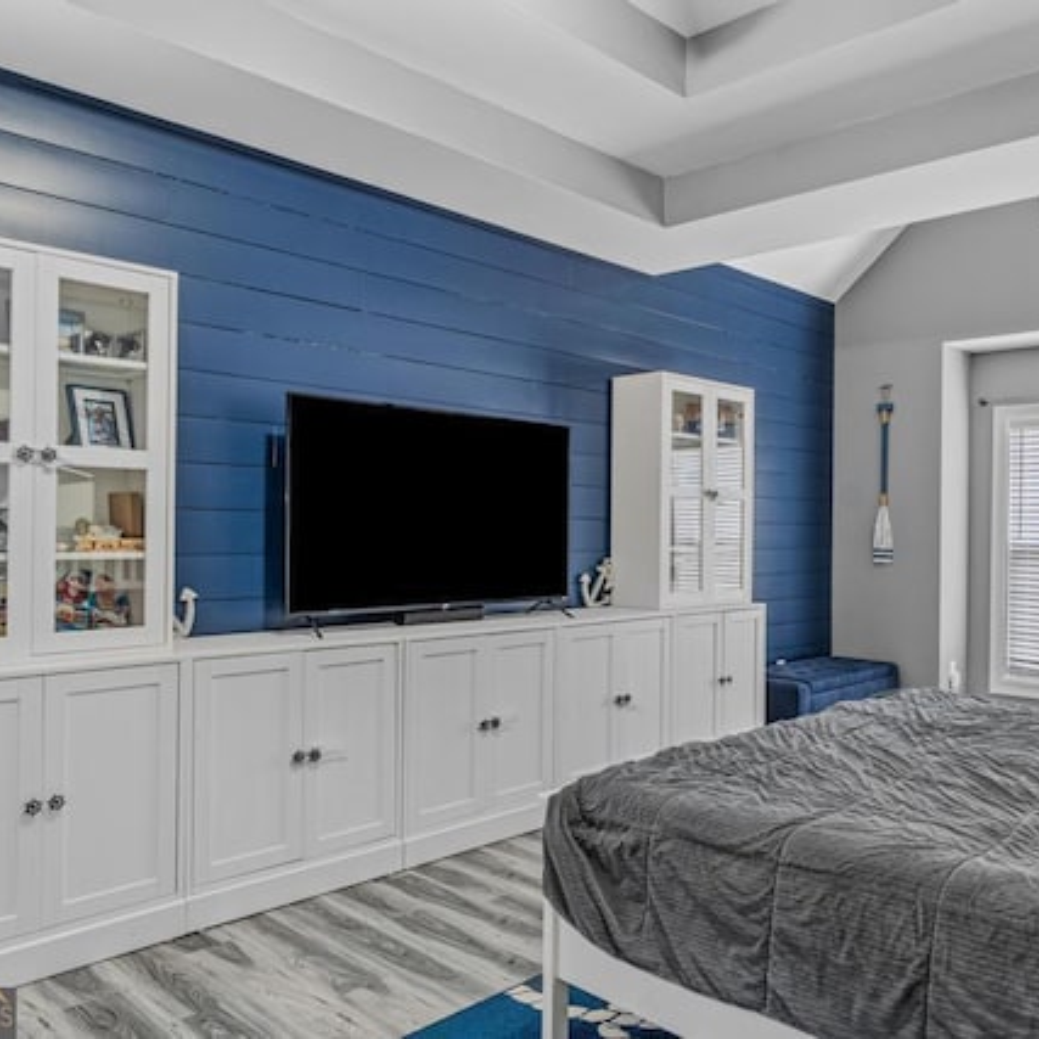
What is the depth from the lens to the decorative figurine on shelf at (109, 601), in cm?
277.9
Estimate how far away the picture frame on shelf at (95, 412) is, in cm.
277.3
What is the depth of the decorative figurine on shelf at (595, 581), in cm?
453.5
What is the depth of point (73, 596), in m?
2.715
